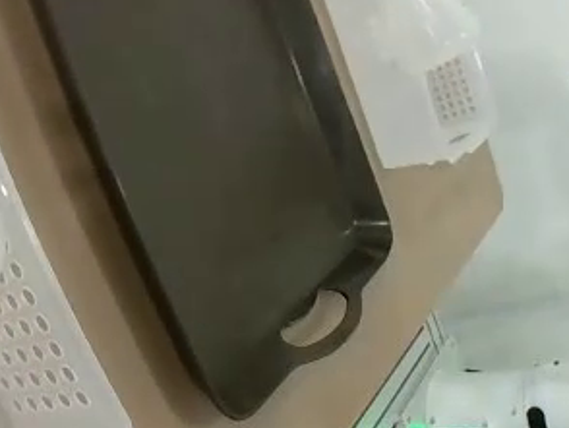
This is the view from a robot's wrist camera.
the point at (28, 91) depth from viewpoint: 36.2 cm
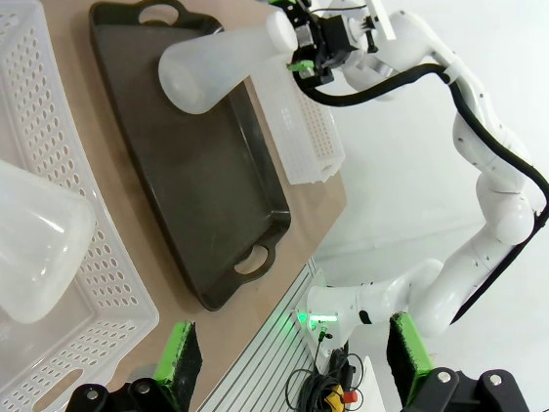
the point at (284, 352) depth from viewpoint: 83.0 cm
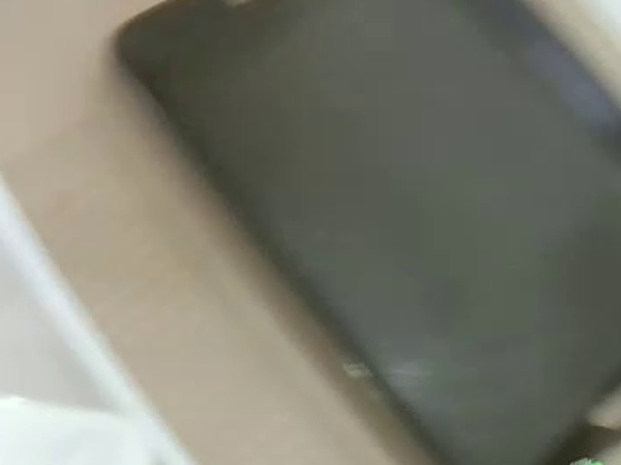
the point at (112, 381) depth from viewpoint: 26.1 cm
